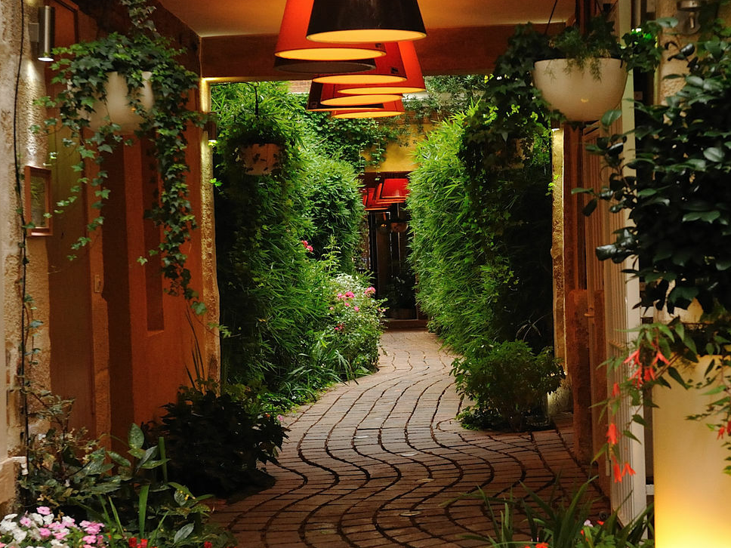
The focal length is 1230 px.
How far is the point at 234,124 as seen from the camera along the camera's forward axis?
11706 mm

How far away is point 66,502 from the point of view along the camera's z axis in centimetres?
508

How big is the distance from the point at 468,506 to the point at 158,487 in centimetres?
209

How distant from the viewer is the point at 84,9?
707 cm

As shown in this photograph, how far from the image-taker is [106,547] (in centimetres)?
472

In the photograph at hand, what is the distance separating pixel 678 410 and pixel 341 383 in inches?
419

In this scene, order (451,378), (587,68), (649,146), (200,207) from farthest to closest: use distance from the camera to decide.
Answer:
(451,378) > (200,207) > (587,68) > (649,146)

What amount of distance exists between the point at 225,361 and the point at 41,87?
621cm

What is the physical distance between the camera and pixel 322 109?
9.70 m

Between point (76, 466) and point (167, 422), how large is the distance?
7.69 ft

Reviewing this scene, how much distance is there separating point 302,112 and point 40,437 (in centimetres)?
980

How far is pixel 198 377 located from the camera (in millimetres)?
9750

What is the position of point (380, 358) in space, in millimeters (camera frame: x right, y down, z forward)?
(226, 1181, 17333)

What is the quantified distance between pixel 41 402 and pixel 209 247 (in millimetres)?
5241

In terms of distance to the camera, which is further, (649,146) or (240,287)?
(240,287)

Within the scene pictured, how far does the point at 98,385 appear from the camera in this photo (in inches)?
296

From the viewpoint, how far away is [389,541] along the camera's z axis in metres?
6.39

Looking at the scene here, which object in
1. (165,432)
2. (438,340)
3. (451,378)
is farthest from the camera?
(438,340)

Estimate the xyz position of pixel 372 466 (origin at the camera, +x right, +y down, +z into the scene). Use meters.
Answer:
(0.05, 1.33, 8.58)

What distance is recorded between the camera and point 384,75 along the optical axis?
26.9ft

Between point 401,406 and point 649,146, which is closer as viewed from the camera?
point 649,146

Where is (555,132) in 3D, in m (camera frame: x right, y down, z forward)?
(1.58, -1.18, 10.14)

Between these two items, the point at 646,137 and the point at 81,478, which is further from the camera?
the point at 81,478
